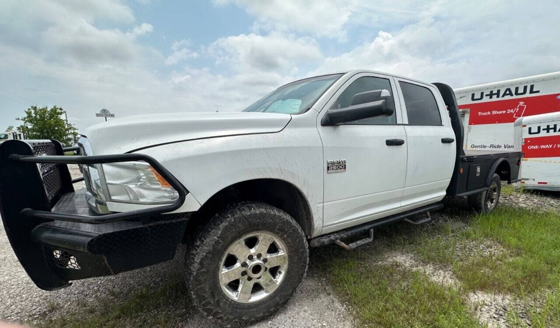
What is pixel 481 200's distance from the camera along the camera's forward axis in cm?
412

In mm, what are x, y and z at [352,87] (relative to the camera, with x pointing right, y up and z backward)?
(685, 725, -2575)

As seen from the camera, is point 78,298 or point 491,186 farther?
point 491,186

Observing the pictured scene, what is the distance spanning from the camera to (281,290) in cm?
204

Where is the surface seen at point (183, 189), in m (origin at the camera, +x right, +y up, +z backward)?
(-0.56, -0.15, -1.57)

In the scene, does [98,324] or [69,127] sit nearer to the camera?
[98,324]

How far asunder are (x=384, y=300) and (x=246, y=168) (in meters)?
1.50

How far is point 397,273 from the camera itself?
2556 millimetres

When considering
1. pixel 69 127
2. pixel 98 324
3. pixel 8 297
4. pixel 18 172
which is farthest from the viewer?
pixel 69 127

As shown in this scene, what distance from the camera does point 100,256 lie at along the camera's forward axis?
1.53 meters

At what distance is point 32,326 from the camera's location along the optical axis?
1.99 meters

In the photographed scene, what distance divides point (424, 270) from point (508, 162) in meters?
3.20

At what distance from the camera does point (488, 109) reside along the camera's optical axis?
26.0ft

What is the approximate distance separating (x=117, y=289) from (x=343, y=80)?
2.75 meters

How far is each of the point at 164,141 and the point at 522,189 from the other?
24.5 feet

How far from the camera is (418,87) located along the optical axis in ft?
10.8

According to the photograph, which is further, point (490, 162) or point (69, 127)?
point (69, 127)

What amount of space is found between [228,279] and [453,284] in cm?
199

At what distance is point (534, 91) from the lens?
6.90 metres

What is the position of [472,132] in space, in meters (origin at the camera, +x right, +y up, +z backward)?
(5.95, 0.98, -8.39)

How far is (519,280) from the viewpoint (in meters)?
2.43

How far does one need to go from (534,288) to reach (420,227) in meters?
1.64

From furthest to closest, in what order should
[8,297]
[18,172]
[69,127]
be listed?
[69,127], [8,297], [18,172]
